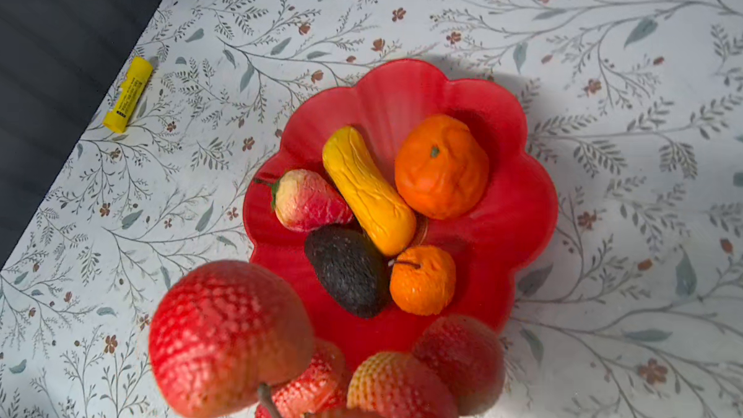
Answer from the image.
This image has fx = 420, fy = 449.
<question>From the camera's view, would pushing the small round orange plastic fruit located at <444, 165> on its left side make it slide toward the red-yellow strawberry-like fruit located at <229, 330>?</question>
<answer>no</answer>
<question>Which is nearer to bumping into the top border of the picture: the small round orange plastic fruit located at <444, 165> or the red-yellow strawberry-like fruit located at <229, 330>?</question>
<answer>the small round orange plastic fruit</answer>
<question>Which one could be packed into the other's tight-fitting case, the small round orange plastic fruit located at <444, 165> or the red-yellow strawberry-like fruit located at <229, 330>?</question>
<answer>the red-yellow strawberry-like fruit</answer>
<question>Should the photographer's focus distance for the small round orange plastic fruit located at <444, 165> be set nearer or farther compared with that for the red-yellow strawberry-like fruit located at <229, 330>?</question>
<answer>farther</answer>
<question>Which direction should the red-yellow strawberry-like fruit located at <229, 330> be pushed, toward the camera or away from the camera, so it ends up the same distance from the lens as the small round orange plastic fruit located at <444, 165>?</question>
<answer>away from the camera</answer>
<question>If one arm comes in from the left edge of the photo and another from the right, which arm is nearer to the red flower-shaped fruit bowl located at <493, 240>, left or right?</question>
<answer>right</answer>
